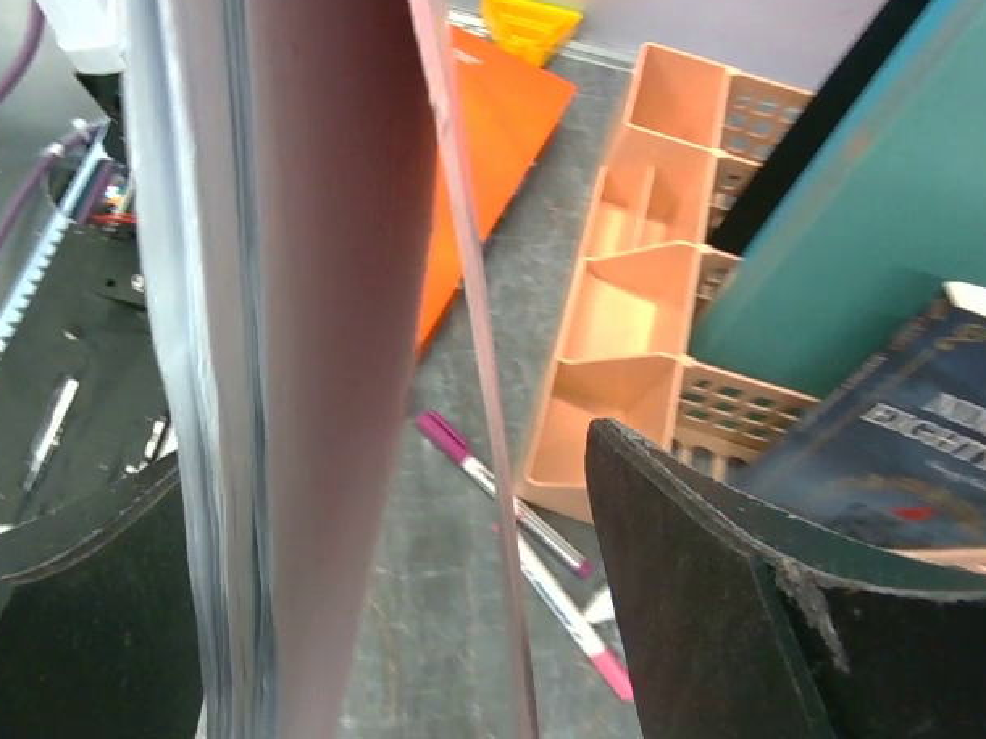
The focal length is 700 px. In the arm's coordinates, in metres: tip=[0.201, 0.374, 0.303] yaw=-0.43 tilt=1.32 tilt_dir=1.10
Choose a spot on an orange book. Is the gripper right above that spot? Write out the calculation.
Orange book: at (515, 97)
Going straight down, the gripper lands at: (354, 587)
Offset right in the image: about 0.105 m
Offset up in the image: about 0.347 m
Image right, in the arm's axes = (cos(yaw), sin(yaw)) = (cos(-0.43), sin(-0.43)) = (0.909, -0.417)
Image up, in the arm's axes = (-sin(yaw), cos(yaw)) = (0.417, 0.909)
Move = offset right * image right + offset up * image up = 0.105 * (0.909, -0.417) + 0.347 * (0.417, 0.909) = (0.240, 0.272) m
New position = tip + move = (0.201, 0.374) + (0.240, 0.272) = (0.441, 0.646) m
Distance to move = sqrt(0.240^2 + 0.272^2) = 0.363 m
Lined up (within 0.02 m)? 0.363 >= 0.02, so no
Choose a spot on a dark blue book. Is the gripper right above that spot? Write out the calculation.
Dark blue book: at (948, 455)
Going straight down, the gripper lands at: (354, 587)
Offset right in the image: about 0.276 m
Offset up in the image: about 0.048 m
Image right, in the arm's axes = (cos(yaw), sin(yaw)) = (cos(-0.43), sin(-0.43)) = (0.909, -0.417)
Image up, in the arm's axes = (-sin(yaw), cos(yaw)) = (0.417, 0.909)
Move = offset right * image right + offset up * image up = 0.276 * (0.909, -0.417) + 0.048 * (0.417, 0.909) = (0.271, -0.071) m
New position = tip + move = (0.201, 0.374) + (0.271, -0.071) = (0.472, 0.303) m
Distance to move = sqrt(0.271^2 + (-0.071)^2) = 0.280 m
Lined up (within 0.02 m)? 0.280 >= 0.02, so no
